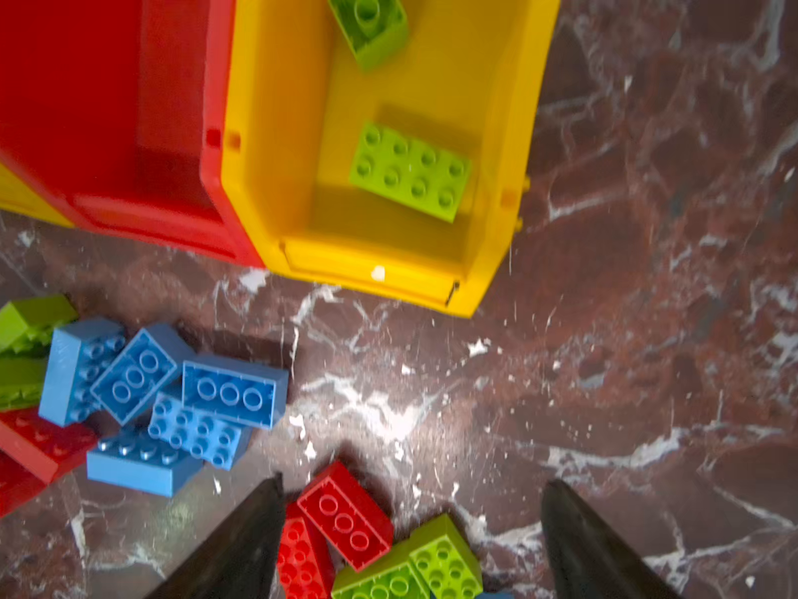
Question: Seen from the camera, to align the gripper with the lime green lego brick @ x=16, y=333, should I move the lime green lego brick @ x=16, y=333 left or right?
Answer: right

Question: Are both of these false from the camera's view: 'the lime green lego brick @ x=16, y=333 is left of the gripper' and 'the gripper is right of the lime green lego brick @ x=16, y=333'?
Answer: no

